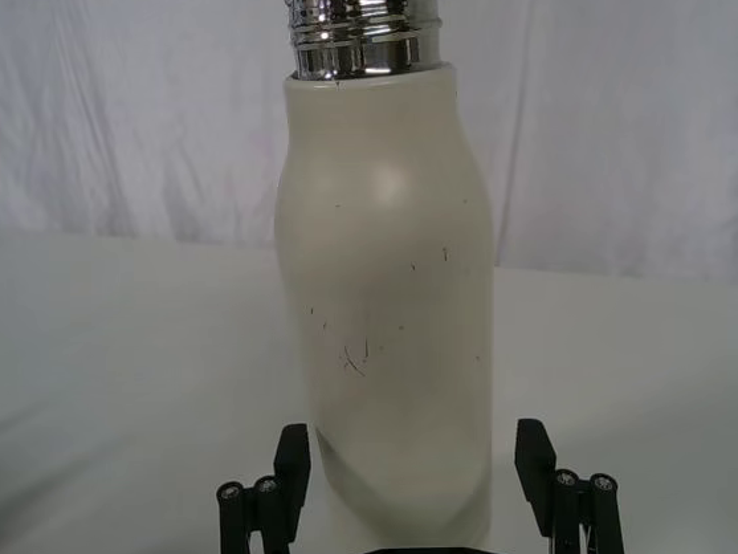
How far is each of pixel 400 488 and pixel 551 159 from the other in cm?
40.6

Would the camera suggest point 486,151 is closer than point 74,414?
No

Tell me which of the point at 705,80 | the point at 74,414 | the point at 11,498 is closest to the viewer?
the point at 11,498

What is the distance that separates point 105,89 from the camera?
0.658 m

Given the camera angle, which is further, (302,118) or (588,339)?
(588,339)

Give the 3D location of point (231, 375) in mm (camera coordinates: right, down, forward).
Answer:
(-100, 72, 386)

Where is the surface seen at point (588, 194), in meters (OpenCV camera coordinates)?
(0.212, -0.080, 0.491)

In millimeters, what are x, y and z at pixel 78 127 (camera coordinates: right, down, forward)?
(-384, -198, 702)

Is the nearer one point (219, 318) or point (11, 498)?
point (11, 498)

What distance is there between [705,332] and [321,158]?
0.360 metres

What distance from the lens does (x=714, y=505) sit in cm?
24.1

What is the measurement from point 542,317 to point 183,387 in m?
0.277

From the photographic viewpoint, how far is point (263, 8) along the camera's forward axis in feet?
1.752

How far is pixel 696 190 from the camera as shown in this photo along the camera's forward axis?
1.488 ft

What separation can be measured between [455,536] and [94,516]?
204 mm

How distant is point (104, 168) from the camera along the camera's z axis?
71.9 centimetres

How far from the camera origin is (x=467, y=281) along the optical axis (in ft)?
0.446

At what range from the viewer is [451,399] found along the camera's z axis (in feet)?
0.497

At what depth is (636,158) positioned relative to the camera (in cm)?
46.0

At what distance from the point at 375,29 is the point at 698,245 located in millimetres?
471

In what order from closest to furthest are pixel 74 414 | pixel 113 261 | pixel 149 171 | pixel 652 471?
pixel 652 471, pixel 74 414, pixel 113 261, pixel 149 171

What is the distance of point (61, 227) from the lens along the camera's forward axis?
806 mm

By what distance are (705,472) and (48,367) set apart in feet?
1.499
